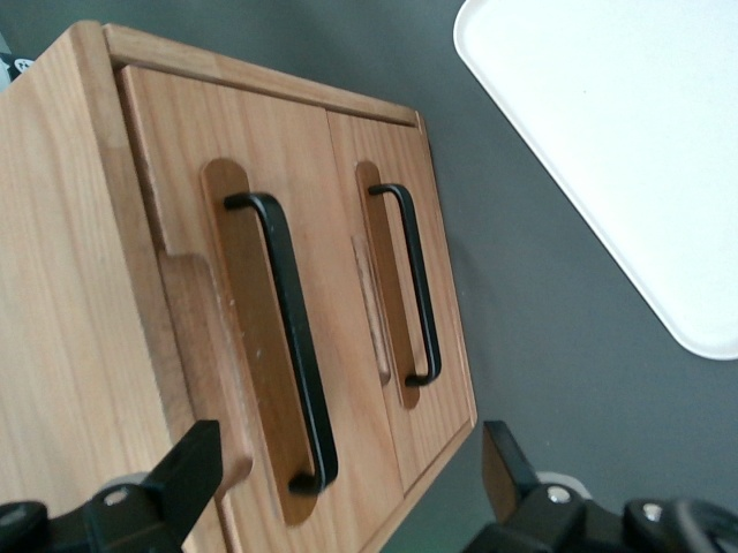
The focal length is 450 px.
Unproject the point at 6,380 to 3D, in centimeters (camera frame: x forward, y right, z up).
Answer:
(30.4, -25.4, -7.2)

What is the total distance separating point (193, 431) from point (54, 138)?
0.550ft

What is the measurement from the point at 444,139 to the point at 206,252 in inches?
12.09

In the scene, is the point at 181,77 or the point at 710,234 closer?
the point at 181,77

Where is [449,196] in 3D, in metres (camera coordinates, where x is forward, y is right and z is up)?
(0.467, 0.078, 0.085)

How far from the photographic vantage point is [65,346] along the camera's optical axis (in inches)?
9.61

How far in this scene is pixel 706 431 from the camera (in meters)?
0.379

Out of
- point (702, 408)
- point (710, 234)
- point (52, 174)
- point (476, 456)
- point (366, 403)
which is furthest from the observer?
point (476, 456)

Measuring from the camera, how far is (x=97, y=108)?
19.3 centimetres

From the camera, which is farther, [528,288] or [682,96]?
[528,288]

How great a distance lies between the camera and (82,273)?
8.61 inches

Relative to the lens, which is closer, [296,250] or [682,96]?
[296,250]

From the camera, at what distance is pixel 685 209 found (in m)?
0.355

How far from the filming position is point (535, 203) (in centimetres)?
42.0

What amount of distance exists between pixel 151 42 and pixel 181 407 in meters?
0.179

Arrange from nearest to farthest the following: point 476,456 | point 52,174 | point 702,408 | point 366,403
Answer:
point 52,174, point 366,403, point 702,408, point 476,456

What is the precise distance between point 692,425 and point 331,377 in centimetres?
32.4

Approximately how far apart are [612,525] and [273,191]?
0.773 feet

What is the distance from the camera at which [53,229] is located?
226 mm

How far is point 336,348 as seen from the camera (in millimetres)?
304

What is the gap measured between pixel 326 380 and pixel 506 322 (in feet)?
0.778

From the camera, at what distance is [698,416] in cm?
38.0

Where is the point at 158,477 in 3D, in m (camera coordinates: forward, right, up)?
(0.107, -0.053, -0.049)
